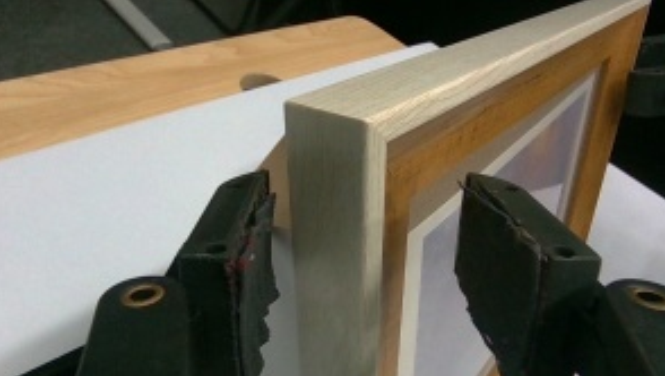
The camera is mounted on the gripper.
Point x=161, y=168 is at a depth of 32.0 centimetres.
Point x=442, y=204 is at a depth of 12.2 centimetres.
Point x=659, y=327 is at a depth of 6.1 centimetres.
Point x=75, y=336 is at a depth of 22.6 centimetres.
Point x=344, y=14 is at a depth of 155.0 centimetres.
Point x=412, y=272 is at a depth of 11.0 centimetres.
